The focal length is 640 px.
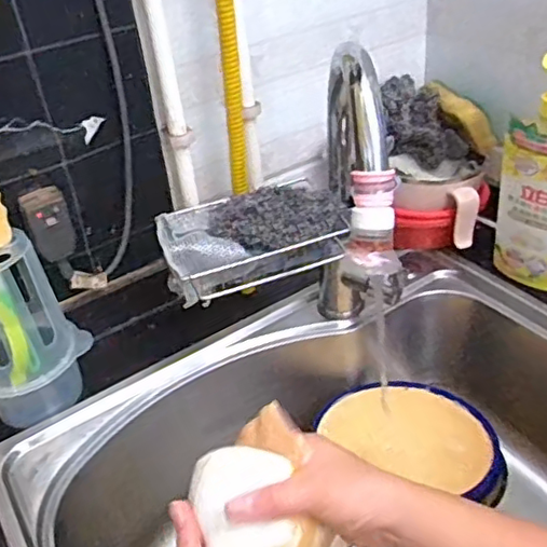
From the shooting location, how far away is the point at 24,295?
0.615m

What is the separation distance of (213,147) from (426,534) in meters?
0.493

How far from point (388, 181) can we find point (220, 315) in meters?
0.373

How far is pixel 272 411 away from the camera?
46.2 cm

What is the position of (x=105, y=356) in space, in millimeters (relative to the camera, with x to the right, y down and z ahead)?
(-188, 91, 721)

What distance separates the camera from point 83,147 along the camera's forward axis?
2.147 ft

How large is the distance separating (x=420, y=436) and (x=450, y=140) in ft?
1.326

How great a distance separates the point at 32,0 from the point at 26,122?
11.3cm

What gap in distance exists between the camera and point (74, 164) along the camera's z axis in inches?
25.84

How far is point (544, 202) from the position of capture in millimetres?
687

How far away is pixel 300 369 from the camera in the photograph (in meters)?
0.789

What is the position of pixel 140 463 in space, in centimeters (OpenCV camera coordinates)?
(-14.3, 20.2, 70.3)

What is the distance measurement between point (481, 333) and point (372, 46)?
15.21 inches

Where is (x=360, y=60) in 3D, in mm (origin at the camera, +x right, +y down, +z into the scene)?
(64, -158, 464)

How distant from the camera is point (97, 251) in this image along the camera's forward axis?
2.363ft

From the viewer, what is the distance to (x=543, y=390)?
2.386 ft

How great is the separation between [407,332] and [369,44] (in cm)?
37.3

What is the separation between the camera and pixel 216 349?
2.447ft
